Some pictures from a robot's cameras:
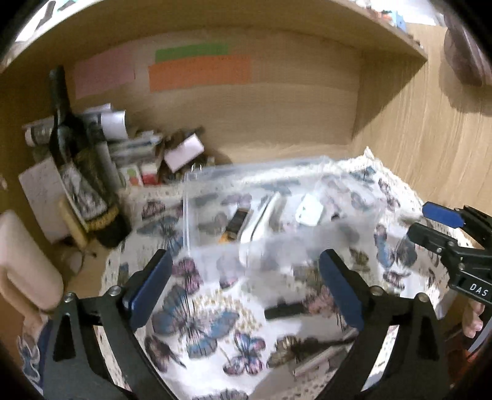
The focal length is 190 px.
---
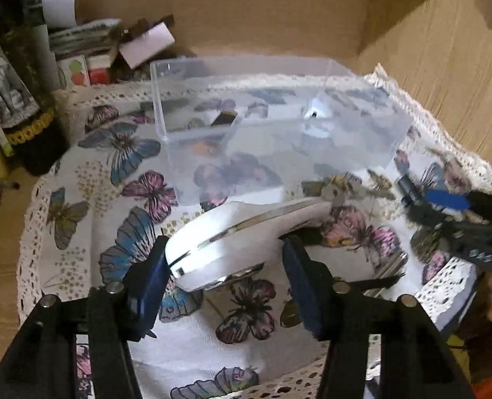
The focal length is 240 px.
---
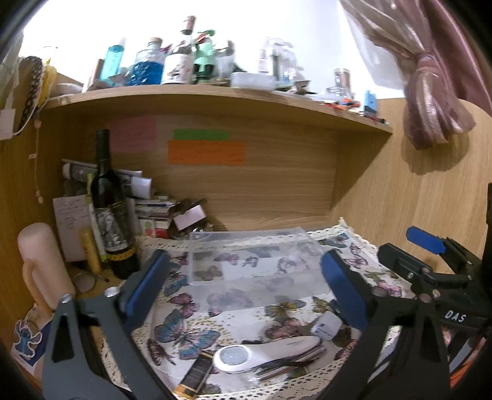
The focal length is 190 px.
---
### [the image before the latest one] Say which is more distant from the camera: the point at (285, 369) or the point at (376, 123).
The point at (376, 123)

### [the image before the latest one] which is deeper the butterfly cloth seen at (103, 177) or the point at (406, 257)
The butterfly cloth seen at (103, 177)

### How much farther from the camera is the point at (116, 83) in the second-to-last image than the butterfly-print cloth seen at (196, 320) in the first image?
3.0 inches

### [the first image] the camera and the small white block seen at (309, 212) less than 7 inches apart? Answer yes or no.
No

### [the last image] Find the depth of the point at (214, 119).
17.6 inches

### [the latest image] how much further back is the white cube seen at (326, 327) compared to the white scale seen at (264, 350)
1.9 inches

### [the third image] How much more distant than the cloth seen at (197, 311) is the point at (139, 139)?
5.8 inches

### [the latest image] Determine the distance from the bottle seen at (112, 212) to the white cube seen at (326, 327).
15.7 inches

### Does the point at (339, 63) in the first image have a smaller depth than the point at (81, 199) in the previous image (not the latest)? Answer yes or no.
No

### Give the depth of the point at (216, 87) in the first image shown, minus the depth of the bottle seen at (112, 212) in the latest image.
2.6 inches

